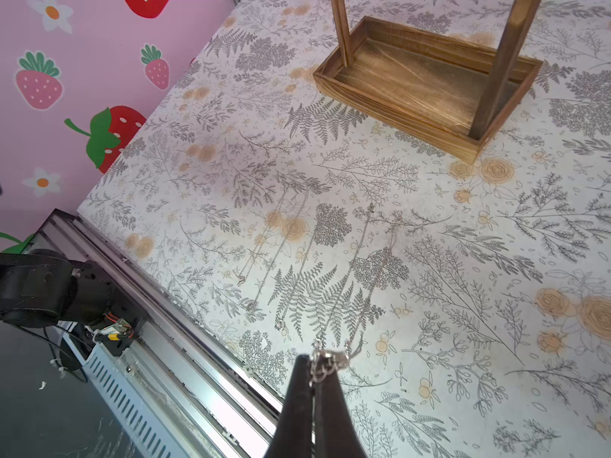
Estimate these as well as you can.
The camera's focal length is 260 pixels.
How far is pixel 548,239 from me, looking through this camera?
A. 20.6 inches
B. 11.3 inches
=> B. 11.3 inches
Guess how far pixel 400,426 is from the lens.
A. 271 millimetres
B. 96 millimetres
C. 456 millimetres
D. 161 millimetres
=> A. 271 millimetres
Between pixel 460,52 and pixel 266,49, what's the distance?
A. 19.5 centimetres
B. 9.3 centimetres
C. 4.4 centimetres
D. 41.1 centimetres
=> D. 41.1 centimetres
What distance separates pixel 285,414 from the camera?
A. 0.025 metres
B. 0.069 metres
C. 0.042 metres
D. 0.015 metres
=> B. 0.069 metres
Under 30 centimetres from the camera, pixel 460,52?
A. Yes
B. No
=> B. No
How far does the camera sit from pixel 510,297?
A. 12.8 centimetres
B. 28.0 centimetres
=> B. 28.0 centimetres
